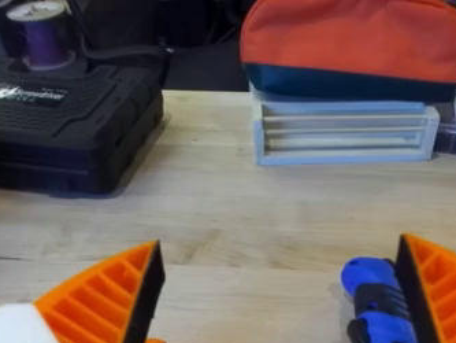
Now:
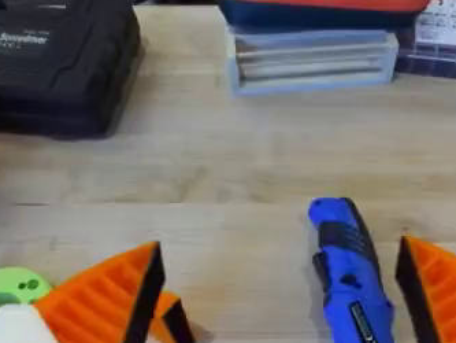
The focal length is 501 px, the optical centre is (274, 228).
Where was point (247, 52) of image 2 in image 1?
[273, 117]
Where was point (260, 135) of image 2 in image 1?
[285, 201]
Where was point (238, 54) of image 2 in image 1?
[265, 118]
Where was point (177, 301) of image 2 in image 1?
out of view
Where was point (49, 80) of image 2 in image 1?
[57, 127]
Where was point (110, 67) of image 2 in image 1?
[125, 125]
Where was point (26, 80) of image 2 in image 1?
[32, 126]
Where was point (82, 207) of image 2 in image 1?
[68, 264]
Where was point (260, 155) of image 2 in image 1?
[284, 221]
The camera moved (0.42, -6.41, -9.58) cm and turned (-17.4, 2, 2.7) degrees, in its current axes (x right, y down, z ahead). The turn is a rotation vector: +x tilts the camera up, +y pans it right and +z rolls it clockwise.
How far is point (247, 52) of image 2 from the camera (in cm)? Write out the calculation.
Match in image 1: (273, 117)
Lens distortion: small
Without the rotation = (273, 117) rotated by (17.4, -2, -2.7) degrees = (244, -60)
Shift in y = -60 - 52 = -112 px
Pixels from centre = -60 - 228 = -288 px
Depth = (focal length * move down - pixels from centre * move ahead) / shift = (501 * (-6.41) - (-288) * (-9.58)) / (-112) = (-3211.41 - 2759.04) / (-112) = -5970.45 / (-112) = 53.3 cm
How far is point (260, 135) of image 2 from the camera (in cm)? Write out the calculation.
Match in image 1: (285, 201)
Lens distortion: small
Without the rotation = (285, 201) rotated by (17.4, -2, -2.7) degrees = (262, 41)
Shift in y = 41 - 135 = -94 px
Pixels from centre = 41 - 228 = -187 px
Depth = (focal length * move down - pixels from centre * move ahead) / shift = (501 * (-6.41) - (-187) * (-9.58)) / (-94) = (-3211.41 - 1791.46) / (-94) = -5002.87 / (-94) = 53.2 cm
